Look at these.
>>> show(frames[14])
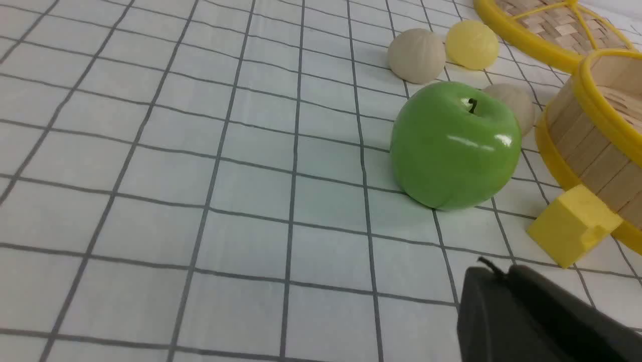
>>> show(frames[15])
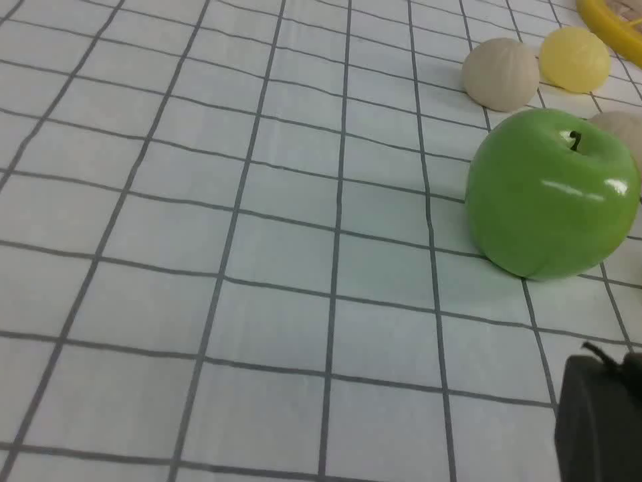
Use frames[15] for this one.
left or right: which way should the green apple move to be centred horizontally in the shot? left
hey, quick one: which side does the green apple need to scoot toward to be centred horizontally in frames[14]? left
